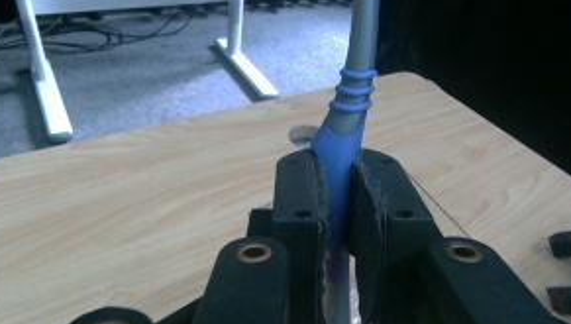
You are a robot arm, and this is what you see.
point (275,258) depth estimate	7 cm
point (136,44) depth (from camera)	191 cm
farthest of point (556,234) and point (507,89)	point (507,89)
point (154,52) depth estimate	188 cm
